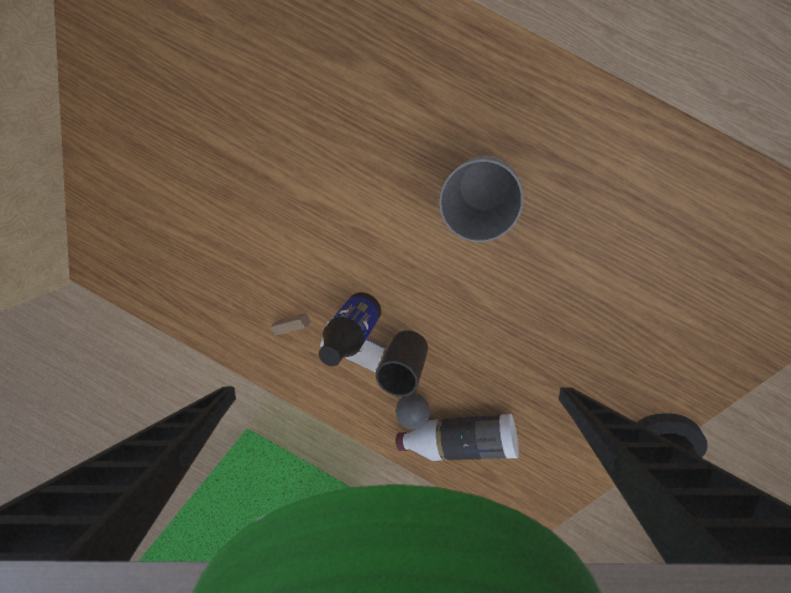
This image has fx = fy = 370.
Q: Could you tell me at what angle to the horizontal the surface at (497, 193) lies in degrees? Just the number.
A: 0
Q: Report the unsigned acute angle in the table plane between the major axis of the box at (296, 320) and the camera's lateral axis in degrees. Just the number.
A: 22
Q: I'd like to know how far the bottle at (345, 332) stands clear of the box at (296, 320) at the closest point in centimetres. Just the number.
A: 7.5
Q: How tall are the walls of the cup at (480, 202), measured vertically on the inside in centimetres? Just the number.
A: 9.4
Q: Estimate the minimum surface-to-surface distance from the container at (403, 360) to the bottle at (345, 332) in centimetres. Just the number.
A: 3.6
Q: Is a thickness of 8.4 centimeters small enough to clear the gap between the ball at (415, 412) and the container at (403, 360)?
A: Nope.
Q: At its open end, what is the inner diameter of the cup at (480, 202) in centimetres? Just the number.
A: 7.7
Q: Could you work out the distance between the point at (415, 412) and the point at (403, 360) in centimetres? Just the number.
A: 12.3
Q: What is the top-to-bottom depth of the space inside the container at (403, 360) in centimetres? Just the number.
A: 8.0
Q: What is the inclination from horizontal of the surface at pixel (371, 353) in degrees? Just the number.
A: 1
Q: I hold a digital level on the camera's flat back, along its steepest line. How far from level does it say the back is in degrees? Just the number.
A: 31
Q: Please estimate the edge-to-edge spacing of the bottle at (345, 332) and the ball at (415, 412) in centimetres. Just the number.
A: 13.1
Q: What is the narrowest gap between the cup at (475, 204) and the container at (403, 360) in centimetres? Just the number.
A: 19.9
